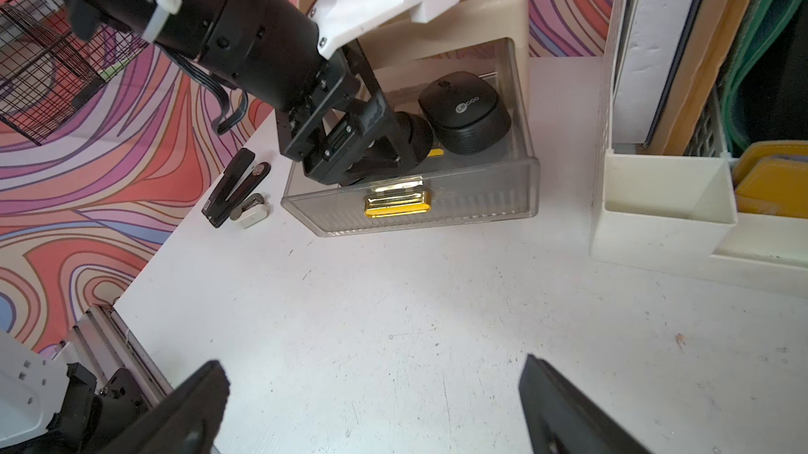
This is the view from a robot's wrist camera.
[request] Estimate the left/right move needed to align the gripper with the drawer at [478, 205].
[reply] 7.3 cm to the right.
[request] Quick check: fingertips to the drawer at [478, 205], along the approach axis, how far?
[reply] 14.7 cm.
